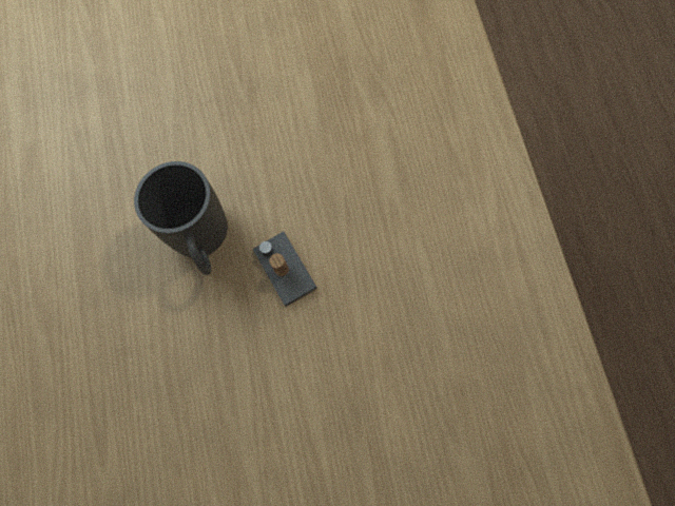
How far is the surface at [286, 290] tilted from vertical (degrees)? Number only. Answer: 90
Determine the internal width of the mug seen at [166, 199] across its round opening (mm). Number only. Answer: 85
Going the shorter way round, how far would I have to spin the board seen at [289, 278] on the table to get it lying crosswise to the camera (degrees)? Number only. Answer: 60
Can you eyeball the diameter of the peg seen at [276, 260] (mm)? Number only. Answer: 19
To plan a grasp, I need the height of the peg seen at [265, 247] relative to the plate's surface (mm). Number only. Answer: 18
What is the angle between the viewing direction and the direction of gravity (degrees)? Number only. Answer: 20
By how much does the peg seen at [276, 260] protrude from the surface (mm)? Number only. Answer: 37
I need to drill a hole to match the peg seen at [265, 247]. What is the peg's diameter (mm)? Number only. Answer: 16
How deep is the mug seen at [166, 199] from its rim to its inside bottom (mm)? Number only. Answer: 110
